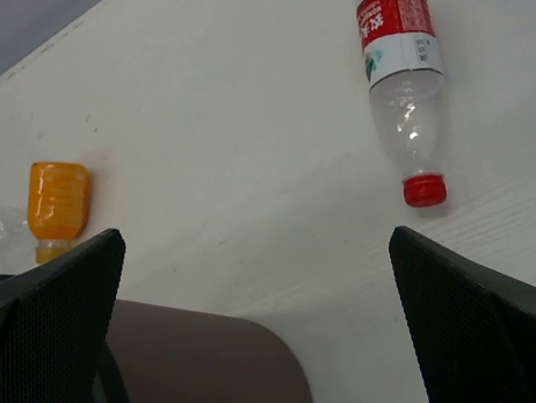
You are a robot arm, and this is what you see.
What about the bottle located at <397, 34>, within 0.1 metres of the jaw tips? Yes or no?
No
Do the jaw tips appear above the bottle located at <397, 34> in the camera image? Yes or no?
No
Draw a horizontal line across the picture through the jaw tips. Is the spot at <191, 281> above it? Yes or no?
No
